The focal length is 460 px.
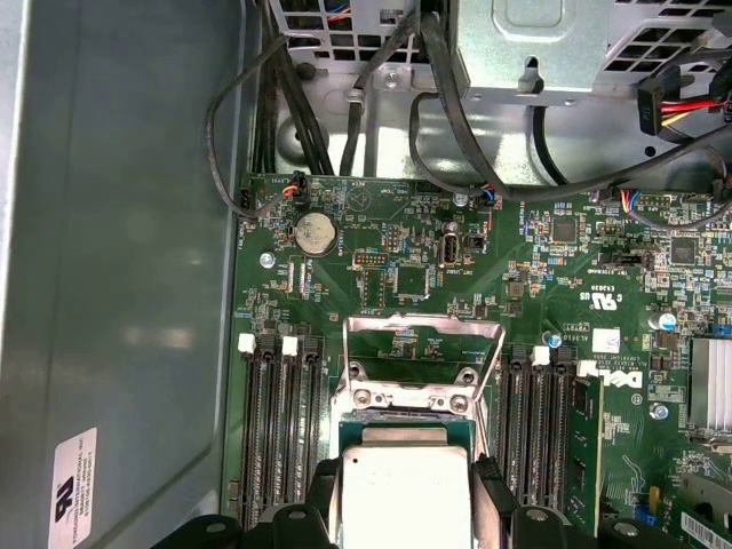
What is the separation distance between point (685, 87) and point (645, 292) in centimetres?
11.3

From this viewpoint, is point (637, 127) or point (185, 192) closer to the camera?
point (185, 192)

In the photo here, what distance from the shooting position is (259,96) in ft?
0.796

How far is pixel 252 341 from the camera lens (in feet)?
0.681

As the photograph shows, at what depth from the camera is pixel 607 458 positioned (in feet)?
0.714

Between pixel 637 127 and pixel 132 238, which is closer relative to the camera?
pixel 132 238

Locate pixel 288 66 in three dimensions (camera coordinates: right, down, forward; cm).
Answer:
(-3.9, -11.1, 23.3)

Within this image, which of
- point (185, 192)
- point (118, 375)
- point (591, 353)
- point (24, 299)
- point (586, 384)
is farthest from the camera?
point (591, 353)

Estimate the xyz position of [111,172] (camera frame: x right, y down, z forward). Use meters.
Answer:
(-0.070, -0.030, 0.125)

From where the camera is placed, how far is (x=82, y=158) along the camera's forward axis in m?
0.112

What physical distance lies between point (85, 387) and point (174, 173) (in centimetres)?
8.1

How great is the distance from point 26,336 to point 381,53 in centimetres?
19.3

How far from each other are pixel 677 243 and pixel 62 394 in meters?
0.257

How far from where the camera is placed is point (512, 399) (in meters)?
0.217

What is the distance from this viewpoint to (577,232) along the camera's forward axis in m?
0.222

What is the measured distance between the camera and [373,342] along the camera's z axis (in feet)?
0.732

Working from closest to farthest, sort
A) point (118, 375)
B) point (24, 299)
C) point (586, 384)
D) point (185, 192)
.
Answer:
point (24, 299) → point (118, 375) → point (185, 192) → point (586, 384)

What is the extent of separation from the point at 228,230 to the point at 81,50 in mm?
116

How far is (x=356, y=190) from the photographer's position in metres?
0.226

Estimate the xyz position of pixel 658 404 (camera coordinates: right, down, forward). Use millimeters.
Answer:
(142, 59, 216)

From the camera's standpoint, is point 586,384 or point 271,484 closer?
point 586,384

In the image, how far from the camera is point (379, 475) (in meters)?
0.149

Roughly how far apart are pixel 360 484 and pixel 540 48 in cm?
15.3
